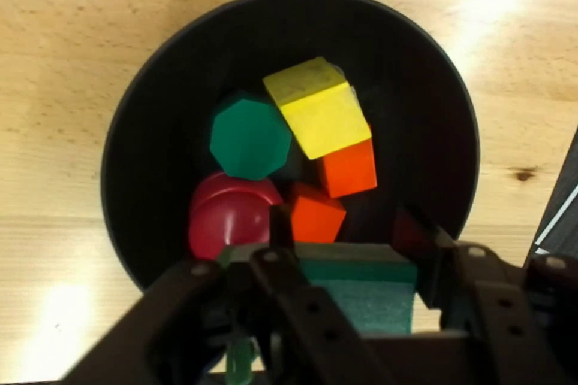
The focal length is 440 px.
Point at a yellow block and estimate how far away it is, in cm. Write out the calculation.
Pixel: (310, 91)
Edge pixels: (299, 64), (335, 150)
Span in the image = √((335 - 299)² + (150 - 64)²) = 93 px
Actual span ≈ 4.5 cm
Distance = focal length · actual span / span in the image = 440 · 4.5 / 93 = 21.3 cm
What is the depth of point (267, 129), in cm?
20.6
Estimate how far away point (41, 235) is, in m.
0.252
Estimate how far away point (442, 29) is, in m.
0.241
